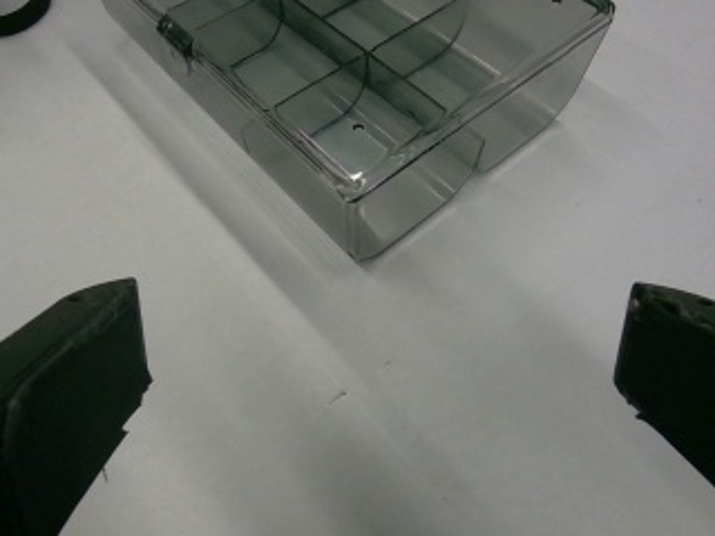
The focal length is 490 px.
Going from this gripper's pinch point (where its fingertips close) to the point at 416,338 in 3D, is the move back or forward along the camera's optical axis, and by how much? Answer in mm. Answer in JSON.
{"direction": "forward", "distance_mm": 50}

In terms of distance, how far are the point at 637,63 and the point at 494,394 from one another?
0.17 metres

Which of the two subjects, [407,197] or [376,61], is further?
[376,61]

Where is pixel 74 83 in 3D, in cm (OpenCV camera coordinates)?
(-13.3, -8.6, 22.1)

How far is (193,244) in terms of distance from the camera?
0.18 meters

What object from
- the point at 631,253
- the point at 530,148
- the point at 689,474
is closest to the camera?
the point at 689,474

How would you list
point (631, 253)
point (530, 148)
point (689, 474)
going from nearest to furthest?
point (689, 474), point (631, 253), point (530, 148)

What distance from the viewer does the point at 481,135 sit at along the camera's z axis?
0.536 feet

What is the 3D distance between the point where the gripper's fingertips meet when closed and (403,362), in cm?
5.2

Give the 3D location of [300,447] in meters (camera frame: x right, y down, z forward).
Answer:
(-0.017, 0.054, 0.146)

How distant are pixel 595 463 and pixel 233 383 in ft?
0.37

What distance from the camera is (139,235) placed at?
18.1 centimetres

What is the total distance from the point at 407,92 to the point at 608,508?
0.16 meters

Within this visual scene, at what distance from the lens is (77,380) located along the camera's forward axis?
64mm

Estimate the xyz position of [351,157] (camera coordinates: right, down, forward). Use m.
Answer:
(-0.002, -0.045, 0.198)

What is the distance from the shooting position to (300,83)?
8.59 inches

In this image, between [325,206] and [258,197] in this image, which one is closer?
[325,206]

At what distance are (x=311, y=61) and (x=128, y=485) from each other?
188 millimetres

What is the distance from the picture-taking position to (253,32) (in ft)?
0.77

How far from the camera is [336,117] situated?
8.23 inches

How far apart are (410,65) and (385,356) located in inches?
5.46

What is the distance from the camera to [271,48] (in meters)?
0.23

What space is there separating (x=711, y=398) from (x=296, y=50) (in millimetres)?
214

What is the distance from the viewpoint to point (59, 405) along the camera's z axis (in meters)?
0.06

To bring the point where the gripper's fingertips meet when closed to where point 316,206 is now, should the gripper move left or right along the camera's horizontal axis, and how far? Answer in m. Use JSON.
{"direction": "left", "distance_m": 0.019}

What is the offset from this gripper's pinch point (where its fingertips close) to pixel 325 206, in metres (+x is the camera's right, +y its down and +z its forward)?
(-0.015, -0.028, 0.044)

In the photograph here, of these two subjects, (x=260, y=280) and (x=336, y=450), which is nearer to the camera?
(x=336, y=450)
